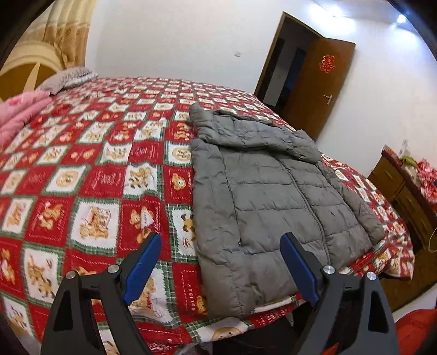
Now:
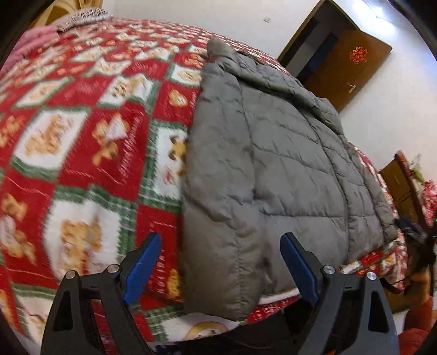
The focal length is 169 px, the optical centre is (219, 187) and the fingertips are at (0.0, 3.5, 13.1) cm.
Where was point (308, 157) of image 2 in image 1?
[282, 203]
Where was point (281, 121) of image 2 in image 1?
[257, 179]
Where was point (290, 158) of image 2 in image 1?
[265, 209]
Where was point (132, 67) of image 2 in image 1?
[135, 152]
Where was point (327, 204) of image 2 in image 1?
[301, 235]
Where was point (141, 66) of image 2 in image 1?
[142, 151]
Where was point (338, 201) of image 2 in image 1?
[312, 229]
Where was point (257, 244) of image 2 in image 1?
[244, 274]
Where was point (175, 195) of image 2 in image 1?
[192, 253]
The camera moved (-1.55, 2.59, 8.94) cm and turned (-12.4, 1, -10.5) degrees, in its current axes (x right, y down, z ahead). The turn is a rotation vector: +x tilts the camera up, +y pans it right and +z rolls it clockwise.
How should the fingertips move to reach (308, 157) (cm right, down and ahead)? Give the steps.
Same point in image 1: (282, 203)
Lens distortion: too large to triangulate
Depth by eye ≈ 21.3 cm
Right of the camera ≈ 12.6 cm
Down from the camera ≈ -4.2 cm
Offset = (right, down, depth) − fingertips = (12.6, -4.2, 21.3) − (0.0, 3.5, 13.1) = (12.6, -7.7, 8.2) cm
Between the fingers? no
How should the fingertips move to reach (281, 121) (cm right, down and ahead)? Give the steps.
Same point in image 1: (257, 179)
Lens distortion: too large to triangulate
Depth by eye ≈ 23.1 cm
Right of the camera ≈ 9.4 cm
Down from the camera ≈ -10.1 cm
Offset = (right, down, depth) − fingertips = (9.4, -10.1, 23.1) − (0.0, 3.5, 13.1) = (9.4, -13.6, 10.0) cm
Between the fingers? no
